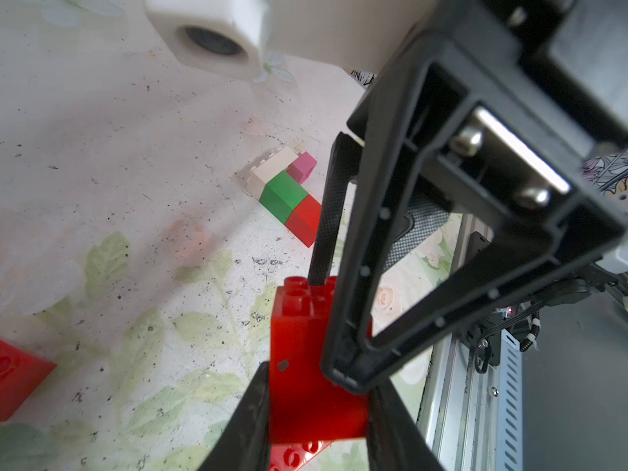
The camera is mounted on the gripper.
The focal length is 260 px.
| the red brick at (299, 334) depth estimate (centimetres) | 8 |
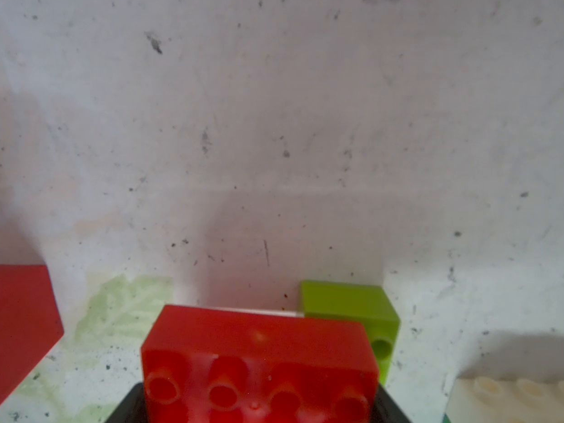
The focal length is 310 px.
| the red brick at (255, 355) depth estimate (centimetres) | 8 |
